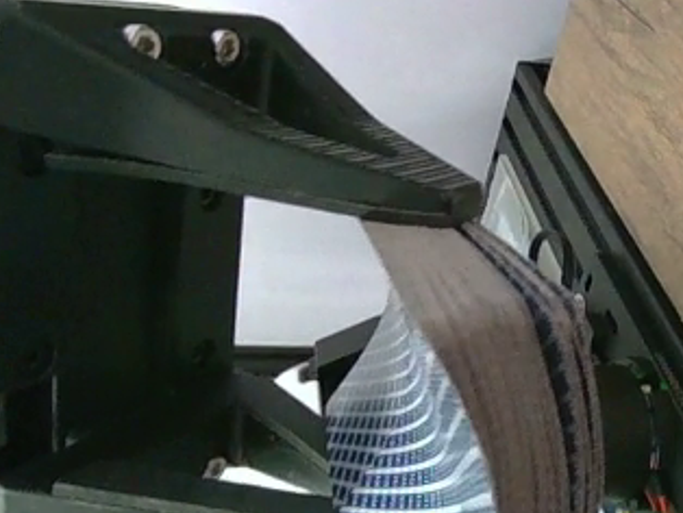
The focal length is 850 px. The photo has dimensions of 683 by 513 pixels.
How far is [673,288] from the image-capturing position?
0.372m

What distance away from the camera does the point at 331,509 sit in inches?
6.20

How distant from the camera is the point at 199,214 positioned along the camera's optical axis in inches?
7.29

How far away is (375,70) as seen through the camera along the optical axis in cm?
59.2

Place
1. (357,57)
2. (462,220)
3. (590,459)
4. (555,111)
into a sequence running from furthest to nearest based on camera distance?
1. (357,57)
2. (555,111)
3. (462,220)
4. (590,459)

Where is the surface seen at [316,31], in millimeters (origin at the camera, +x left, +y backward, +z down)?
(15, -570, -149)

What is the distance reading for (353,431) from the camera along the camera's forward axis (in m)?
0.141

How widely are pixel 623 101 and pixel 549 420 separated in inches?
14.53

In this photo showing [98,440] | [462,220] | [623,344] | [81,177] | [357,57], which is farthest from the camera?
[357,57]

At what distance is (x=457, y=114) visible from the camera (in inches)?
24.39

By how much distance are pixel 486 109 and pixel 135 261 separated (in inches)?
18.73

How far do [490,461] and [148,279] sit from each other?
10.9 centimetres

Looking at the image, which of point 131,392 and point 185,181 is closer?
point 185,181

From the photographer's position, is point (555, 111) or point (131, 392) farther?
point (555, 111)

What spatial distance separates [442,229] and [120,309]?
0.081 meters

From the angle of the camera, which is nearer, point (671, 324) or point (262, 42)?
point (262, 42)

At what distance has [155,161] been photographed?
141 millimetres

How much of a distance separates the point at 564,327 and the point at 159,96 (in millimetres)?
74

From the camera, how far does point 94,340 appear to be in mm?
177

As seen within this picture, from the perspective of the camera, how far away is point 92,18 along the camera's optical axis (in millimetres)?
148

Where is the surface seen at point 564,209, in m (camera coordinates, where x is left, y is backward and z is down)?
(-0.133, -0.495, -0.028)

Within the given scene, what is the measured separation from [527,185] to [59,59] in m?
0.456

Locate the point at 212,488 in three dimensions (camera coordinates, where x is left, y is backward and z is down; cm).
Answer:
(2.4, -16.3, 4.3)
